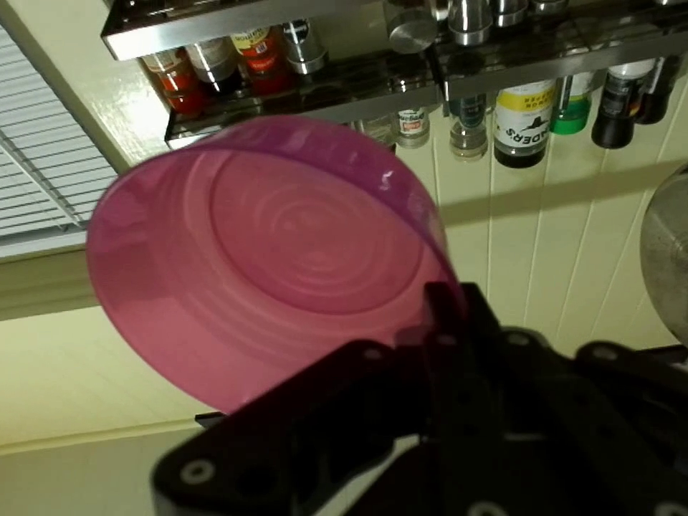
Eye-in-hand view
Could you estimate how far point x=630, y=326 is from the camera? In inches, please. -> Around 50.7 inches.
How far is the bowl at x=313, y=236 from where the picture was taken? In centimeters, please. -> Estimated at 20.5 centimeters.
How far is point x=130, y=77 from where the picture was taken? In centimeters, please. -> It's about 65.3 centimeters away.
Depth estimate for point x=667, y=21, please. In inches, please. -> The depth is 21.9 inches.
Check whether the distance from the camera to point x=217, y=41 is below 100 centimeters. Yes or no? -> yes
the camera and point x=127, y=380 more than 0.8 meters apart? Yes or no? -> yes
